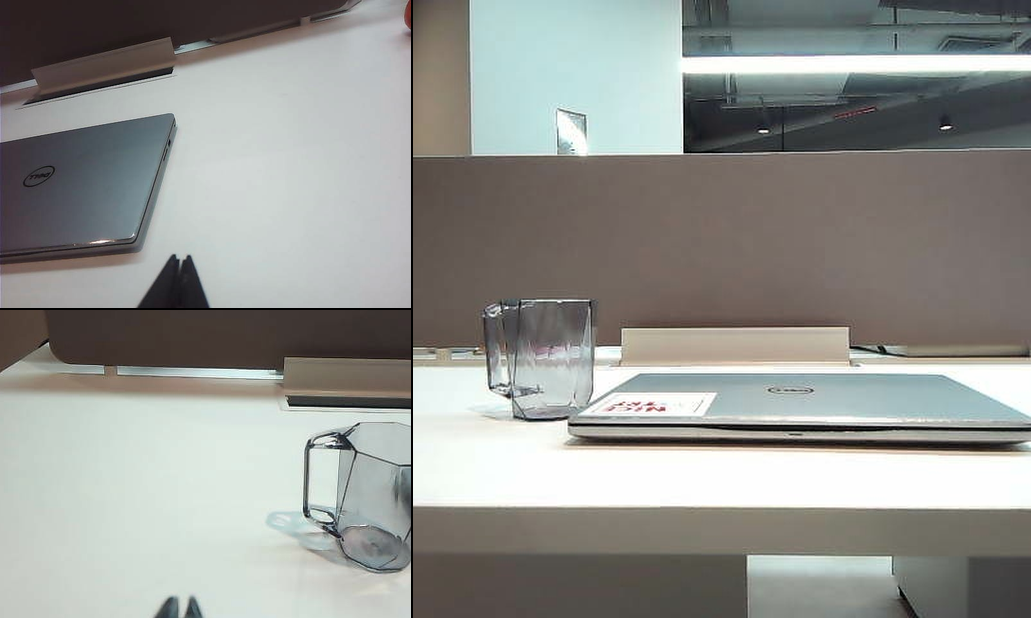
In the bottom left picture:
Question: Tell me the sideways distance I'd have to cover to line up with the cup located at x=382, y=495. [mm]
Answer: right 124

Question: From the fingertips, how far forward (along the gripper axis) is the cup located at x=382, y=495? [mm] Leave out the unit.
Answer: 193

